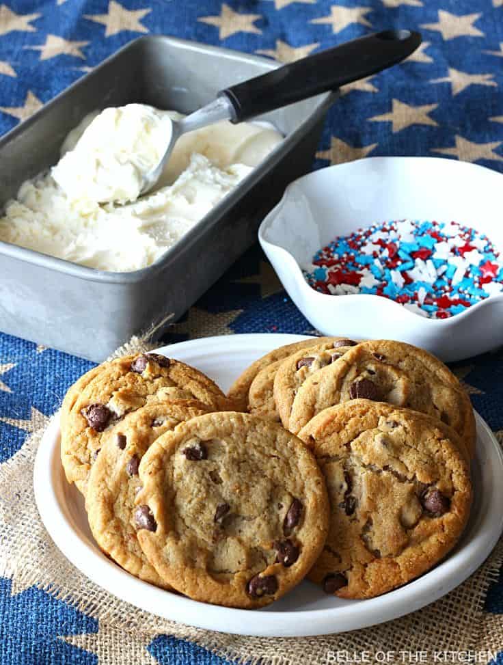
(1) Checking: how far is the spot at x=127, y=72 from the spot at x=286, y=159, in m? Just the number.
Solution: 0.148
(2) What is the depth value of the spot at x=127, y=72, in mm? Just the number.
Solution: 821
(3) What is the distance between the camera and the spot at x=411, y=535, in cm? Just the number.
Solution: 54.3
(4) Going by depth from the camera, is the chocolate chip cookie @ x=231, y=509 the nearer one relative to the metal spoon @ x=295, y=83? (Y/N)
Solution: Y
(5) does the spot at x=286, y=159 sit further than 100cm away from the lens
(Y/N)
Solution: N
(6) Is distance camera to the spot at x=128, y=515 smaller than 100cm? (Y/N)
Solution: Y
